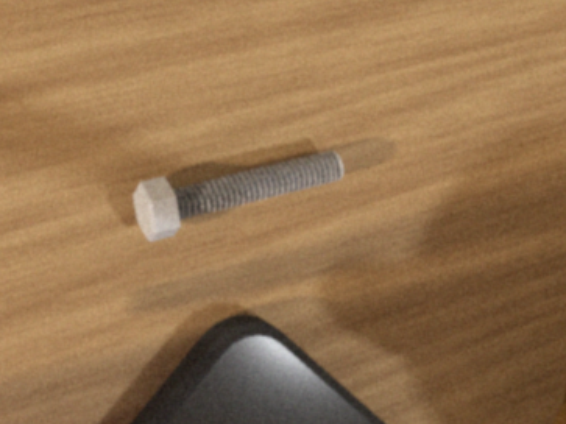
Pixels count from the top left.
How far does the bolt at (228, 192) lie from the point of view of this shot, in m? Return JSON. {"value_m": 0.16}
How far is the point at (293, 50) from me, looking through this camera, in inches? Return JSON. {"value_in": 7}
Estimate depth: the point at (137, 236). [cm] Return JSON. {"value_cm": 16}
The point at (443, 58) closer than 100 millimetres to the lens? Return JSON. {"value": false}
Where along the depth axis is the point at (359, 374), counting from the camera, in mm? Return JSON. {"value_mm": 190}
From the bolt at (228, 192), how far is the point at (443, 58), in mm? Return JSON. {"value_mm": 56}
